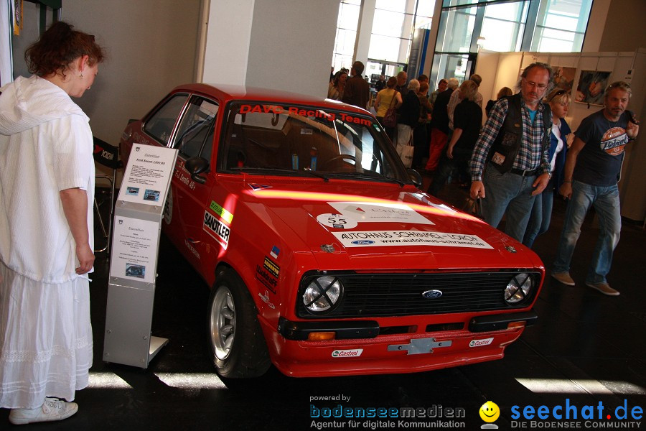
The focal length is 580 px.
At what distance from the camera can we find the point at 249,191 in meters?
3.37

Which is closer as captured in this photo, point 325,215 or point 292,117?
point 325,215

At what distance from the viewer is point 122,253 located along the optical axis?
308 centimetres

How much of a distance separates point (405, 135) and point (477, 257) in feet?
25.8

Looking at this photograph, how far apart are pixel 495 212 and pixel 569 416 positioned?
1.99m

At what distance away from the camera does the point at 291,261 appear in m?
2.65

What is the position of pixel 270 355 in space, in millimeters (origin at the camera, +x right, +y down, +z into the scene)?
(-263, 708, 2922)

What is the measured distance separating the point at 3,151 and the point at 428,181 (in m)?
8.85

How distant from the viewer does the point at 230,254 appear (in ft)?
10.3

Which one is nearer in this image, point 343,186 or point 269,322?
point 269,322

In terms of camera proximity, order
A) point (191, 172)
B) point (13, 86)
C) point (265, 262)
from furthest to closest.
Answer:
point (191, 172), point (265, 262), point (13, 86)

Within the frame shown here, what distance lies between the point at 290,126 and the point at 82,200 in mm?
1932

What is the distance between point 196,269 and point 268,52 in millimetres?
4720

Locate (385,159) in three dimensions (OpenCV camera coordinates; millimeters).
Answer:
(466, -413, 4293)

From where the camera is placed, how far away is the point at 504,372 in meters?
3.83

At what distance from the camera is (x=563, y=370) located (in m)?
4.01

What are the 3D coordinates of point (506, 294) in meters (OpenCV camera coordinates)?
(1.03, 0.44, 3.25)

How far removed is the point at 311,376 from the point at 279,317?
0.36 meters

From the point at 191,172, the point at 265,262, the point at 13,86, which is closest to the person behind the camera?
the point at 13,86

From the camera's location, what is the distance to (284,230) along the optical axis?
2877mm

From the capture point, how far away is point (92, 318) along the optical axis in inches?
150

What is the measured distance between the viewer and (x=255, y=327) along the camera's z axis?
2.94 meters
